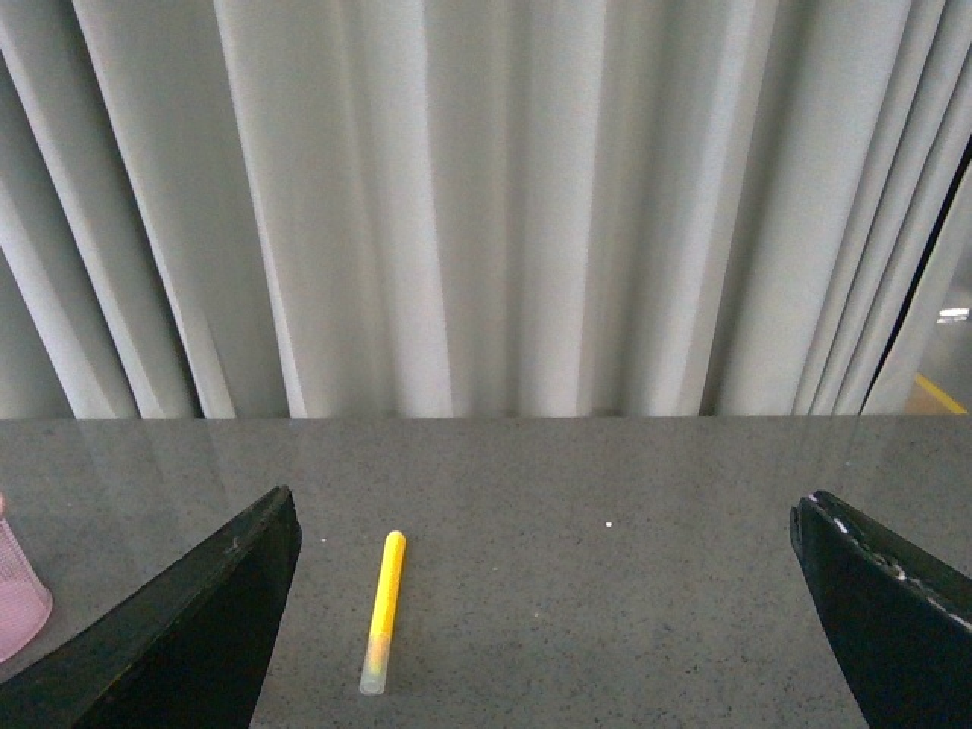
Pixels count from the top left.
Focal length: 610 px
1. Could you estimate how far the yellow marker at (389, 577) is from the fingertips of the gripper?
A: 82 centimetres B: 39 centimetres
B
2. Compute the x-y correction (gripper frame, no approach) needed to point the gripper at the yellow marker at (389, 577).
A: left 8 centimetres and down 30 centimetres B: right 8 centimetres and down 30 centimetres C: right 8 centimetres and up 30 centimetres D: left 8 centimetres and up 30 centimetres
A
